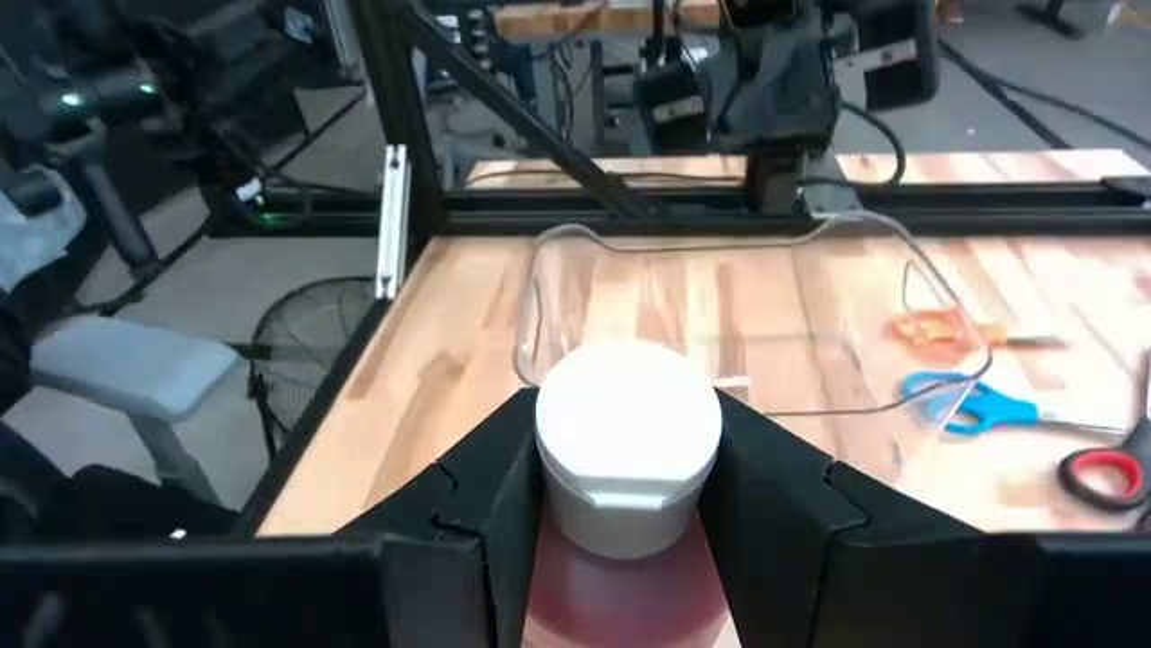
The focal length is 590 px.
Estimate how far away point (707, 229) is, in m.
0.59
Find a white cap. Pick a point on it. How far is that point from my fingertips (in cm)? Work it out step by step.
Where the fingertips would meet: at (630, 422), depth ≈ 10.9 cm
White cap: at (630, 416), depth ≈ 9.0 cm
Ahead = object depth − fingertip depth = 9.0 − 10.9 = -1.9 cm
Right of the fingertips ≈ -0.2 cm
Down from the fingertips ≈ -0.4 cm
Distance = √(ahead² + right² + down²) = √((-1.9)² + (-0.2)² + (-0.4)²) = 2.0 cm
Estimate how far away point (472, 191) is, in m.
0.68
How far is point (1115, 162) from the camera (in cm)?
62.7
